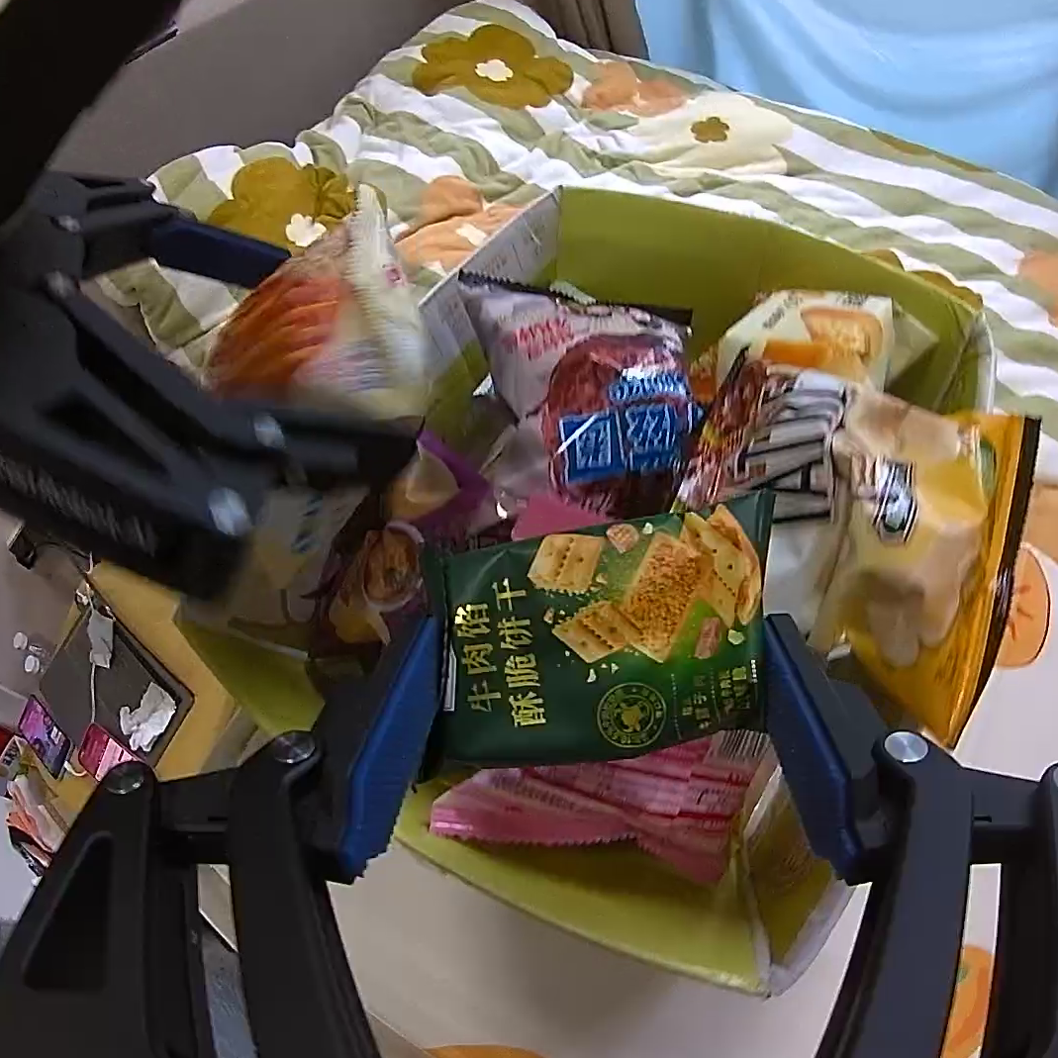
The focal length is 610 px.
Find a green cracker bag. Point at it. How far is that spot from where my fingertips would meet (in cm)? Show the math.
Where the fingertips would meet: pixel (597, 638), depth ≈ 12.9 cm
Green cracker bag: pixel (600, 643), depth ≈ 11.0 cm
Ahead = object depth - fingertip depth = 11.0 - 12.9 = -1.9 cm
Right of the fingertips ≈ 0.0 cm
Down from the fingertips ≈ -0.4 cm
Distance = √(ahead² + right² + down²) = √((-1.9)² + 0.0² + (-0.4)²) = 1.9 cm
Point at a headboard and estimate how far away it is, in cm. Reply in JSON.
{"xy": [258, 71], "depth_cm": 83.6}
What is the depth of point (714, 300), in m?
0.337
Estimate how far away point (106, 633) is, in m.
0.672
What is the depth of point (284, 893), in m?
0.047
